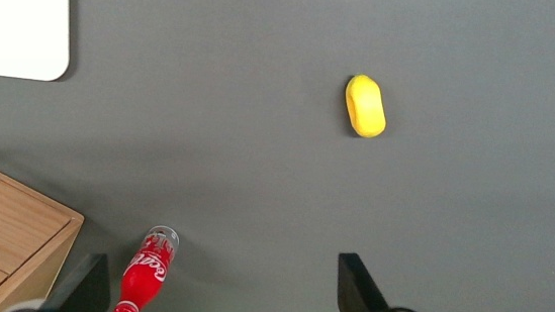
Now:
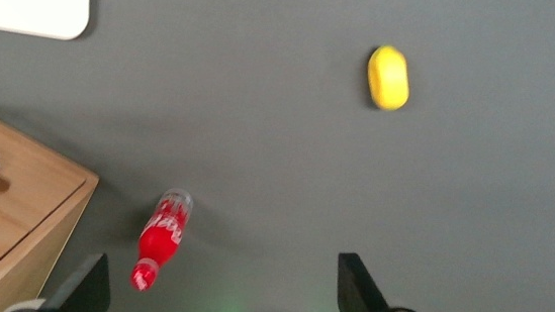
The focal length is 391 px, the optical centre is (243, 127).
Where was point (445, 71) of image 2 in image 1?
[422, 96]
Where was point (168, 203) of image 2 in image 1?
[152, 241]
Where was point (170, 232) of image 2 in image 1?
[153, 270]
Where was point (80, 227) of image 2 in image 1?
[66, 268]
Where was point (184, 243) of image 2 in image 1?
[170, 281]
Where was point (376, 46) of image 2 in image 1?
[351, 75]
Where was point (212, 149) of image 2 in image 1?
[196, 184]
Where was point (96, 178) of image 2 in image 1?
[81, 218]
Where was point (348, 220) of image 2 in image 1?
[337, 250]
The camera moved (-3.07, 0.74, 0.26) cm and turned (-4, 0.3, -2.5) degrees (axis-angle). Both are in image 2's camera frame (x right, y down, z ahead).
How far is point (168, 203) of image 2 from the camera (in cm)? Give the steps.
Same point in image 1: (152, 241)
Lens distortion: small
With the camera's turn undone = (152, 241) rotated by (4, -0.3, 2.5) degrees = (147, 208)
Shift in x = 147 - 168 = -21 px
Pixels from centre = 147 - 243 = -96 px
Depth = (focal length × move right - pixels from centre × move ahead) / shift = (391 × (-3.07) - (-96) × 0.26) / (-21) = (-1200.37 - (-24.96)) / (-21) = -1175.41 / (-21) = 56.0 cm
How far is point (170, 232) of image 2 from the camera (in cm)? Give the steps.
Same point in image 1: (153, 270)
Lens distortion: small
With the camera's turn undone = (153, 270) rotated by (4, -0.3, 2.5) degrees = (147, 236)
Shift in x = 147 - 170 = -23 px
Pixels from centre = 147 - 243 = -96 px
Depth = (focal length × move right - pixels from centre × move ahead) / shift = (391 × (-3.07) - (-96) × 0.26) / (-23) = (-1200.37 - (-24.96)) / (-23) = -1175.41 / (-23) = 51.1 cm
